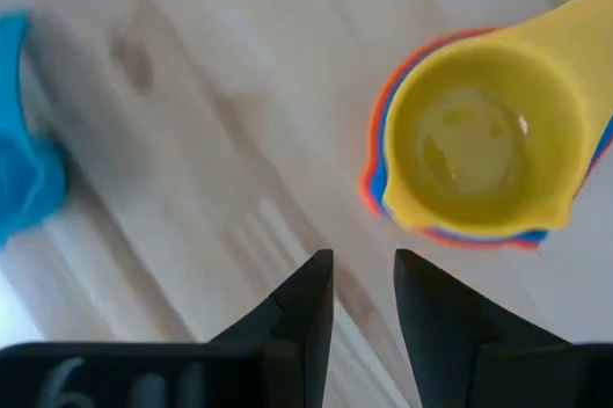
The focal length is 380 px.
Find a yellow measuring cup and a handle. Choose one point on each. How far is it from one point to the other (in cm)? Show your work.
Yellow measuring cup: at (508, 174), depth ≈ 15.8 cm
Handle: at (600, 37), depth ≈ 12.9 cm
Difference across the image ≈ 4.9 cm
Depth difference = 15.8 - 12.9 = 2.9 cm
Distance = sqrt(difference across the image^2 + depth difference^2) = sqrt(4.9^2 + 2.9^2) = 5.7 cm
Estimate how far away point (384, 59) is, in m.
0.198
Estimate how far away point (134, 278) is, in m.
0.226
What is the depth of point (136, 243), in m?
0.224
